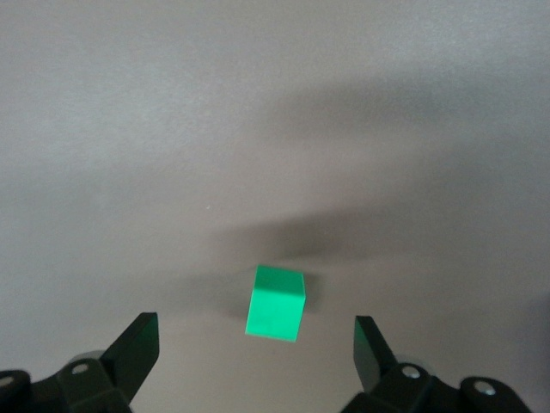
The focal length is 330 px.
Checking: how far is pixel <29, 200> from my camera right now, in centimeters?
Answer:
around 24.3 cm
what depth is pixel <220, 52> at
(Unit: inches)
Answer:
around 8.4 in
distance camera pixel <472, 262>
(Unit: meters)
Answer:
around 0.248 m
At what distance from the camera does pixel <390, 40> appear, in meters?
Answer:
around 0.208 m
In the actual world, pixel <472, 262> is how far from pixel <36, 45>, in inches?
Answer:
around 13.3 in
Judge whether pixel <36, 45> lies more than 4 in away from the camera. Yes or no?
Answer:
yes
